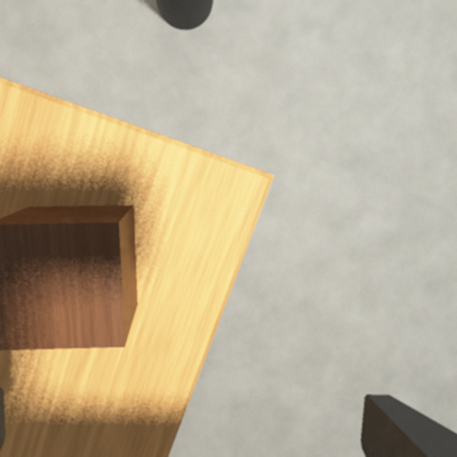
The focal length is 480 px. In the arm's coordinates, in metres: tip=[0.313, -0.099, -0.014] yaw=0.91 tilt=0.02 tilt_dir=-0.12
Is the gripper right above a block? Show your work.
Block: pixel (63, 277)
Where the gripper would land: (186, 331)
Gap right in the picture ≈ -0.039 m
Gap up in the picture ≈ 0.034 m
Picture right, in the arm's axes = (cos(yaw), sin(yaw)) = (cos(0.91), sin(0.91)) = (0.614, 0.790)
Picture up, in the arm's axes = (-sin(yaw), cos(yaw)) = (-0.790, 0.614)
Move = gap right · picture right + gap up · picture up = -0.039 · (0.614, 0.790) + 0.034 · (-0.790, 0.614) = (-0.051, -0.010) m
Goal = tip + move = (0.313, -0.099) + (-0.051, -0.010) = (0.262, -0.109) m
Distance to move = √((-0.051)² + (-0.010)²) = 0.052 m
Lined up (within 0.02 m)? 0.052 ≥ 0.02, so no
